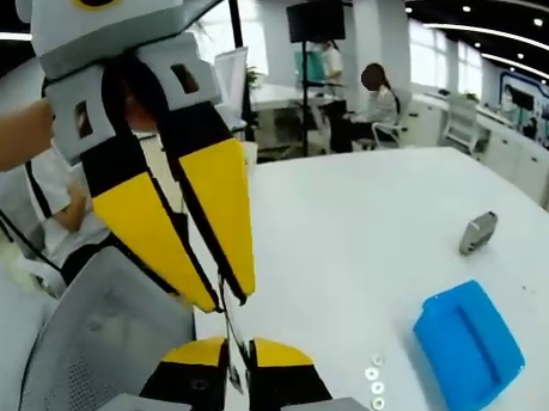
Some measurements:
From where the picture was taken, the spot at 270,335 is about 0.29 metres away.
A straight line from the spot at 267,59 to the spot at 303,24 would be 2.54 metres long.
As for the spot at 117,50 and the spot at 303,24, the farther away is the spot at 303,24.
